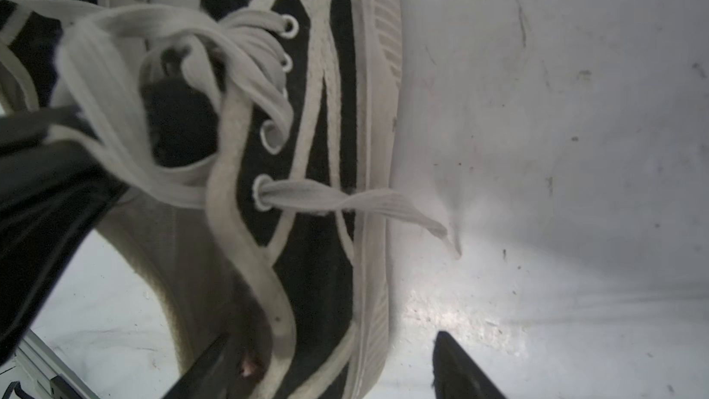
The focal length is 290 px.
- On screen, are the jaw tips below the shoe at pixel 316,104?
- Yes.
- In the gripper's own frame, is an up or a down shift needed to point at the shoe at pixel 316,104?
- Up.
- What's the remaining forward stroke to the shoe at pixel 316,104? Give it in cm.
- Approximately 4.3 cm.
